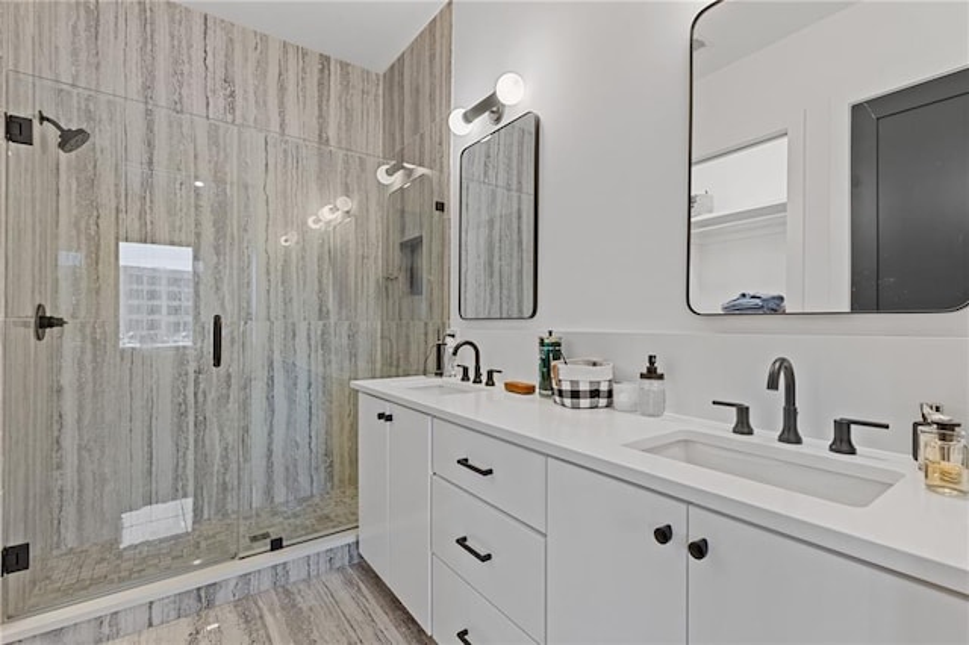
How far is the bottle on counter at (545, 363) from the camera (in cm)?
166.0
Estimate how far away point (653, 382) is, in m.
1.319
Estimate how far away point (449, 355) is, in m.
2.320
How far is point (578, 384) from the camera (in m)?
1.435
